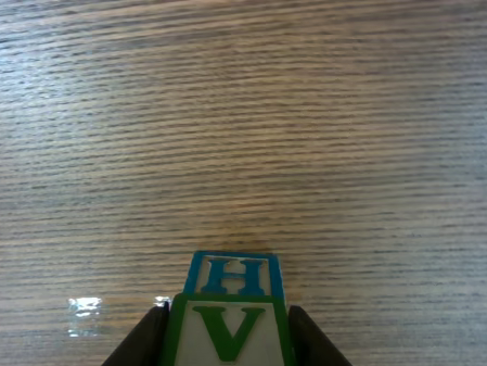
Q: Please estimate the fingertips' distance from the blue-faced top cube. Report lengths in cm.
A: roughly 1.6 cm
